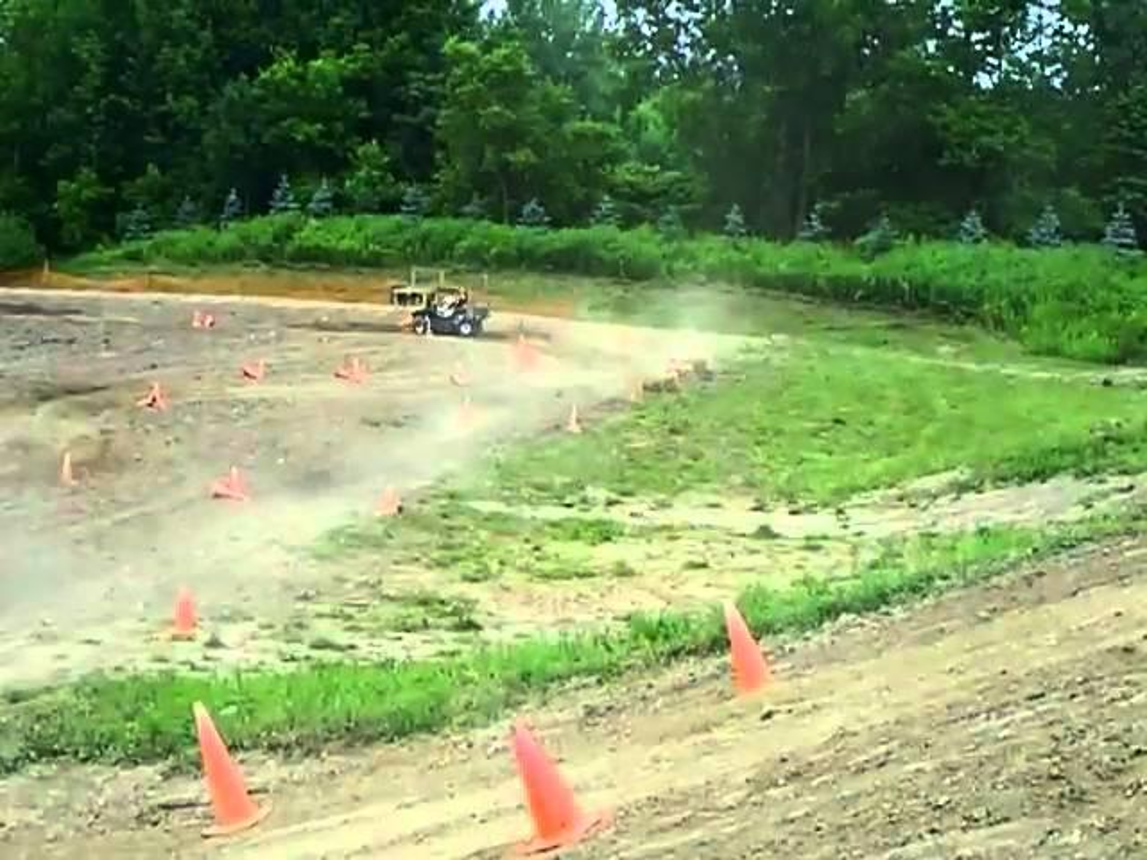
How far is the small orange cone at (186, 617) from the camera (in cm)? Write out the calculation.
Edge pixels: (188, 590), (183, 638)
Actual size: about 36.0 cm
Size in the image = sqrt((188 - 183)^2 + (638 - 590)^2) = 48 px
Focal length: about 1930 px
Depth = focal length * actual size / size in the image = 1930 * 36.0 / 48 = 1447.5 cm
